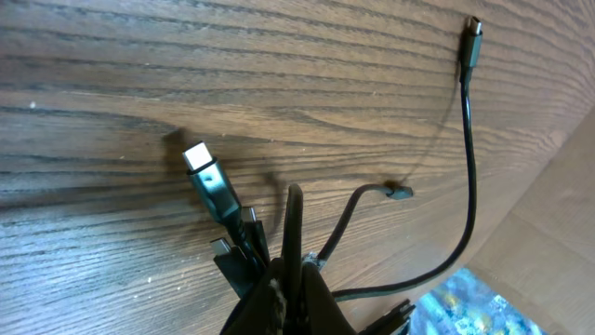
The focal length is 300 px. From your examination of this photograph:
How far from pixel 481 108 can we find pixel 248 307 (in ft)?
0.885

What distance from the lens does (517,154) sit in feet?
1.480

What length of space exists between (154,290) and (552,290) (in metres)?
0.956

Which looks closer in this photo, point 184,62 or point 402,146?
point 184,62

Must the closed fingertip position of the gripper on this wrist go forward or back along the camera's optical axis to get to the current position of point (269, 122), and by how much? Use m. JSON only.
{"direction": "forward", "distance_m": 0.028}

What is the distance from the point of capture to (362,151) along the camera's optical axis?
0.179m

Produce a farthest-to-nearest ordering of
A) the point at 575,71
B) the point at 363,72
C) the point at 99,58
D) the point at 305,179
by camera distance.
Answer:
the point at 575,71 > the point at 305,179 > the point at 363,72 > the point at 99,58

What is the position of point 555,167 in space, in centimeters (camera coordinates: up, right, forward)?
(0.0, 62.4, 72.5)

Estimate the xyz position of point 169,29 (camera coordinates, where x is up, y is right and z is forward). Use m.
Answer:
(0.038, -0.036, 0.083)

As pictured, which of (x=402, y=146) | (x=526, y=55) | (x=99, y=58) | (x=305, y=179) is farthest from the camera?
(x=526, y=55)

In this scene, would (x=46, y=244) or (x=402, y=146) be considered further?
(x=402, y=146)

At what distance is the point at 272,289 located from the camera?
7.1cm

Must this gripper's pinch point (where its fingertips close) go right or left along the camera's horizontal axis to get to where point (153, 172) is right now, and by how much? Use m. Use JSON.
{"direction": "left", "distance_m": 0.049}

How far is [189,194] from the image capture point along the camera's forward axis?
0.120 meters

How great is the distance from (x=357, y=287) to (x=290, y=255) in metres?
0.274

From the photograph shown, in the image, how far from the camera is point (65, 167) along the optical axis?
0.087 m

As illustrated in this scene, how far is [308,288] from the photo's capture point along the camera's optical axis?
72 mm

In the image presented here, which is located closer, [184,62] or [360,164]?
[184,62]

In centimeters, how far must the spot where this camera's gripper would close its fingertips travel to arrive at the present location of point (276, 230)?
7.7

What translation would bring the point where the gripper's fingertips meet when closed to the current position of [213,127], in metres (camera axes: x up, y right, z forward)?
(0.048, -0.030, 0.014)

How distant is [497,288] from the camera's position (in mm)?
838

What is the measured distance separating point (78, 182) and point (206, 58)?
0.055 meters

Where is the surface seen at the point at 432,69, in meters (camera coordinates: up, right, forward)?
(0.058, 0.079, 0.177)

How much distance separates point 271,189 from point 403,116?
0.096 m

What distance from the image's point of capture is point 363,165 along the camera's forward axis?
0.190 m

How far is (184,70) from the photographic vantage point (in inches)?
3.62

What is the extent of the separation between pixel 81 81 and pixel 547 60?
38.0cm
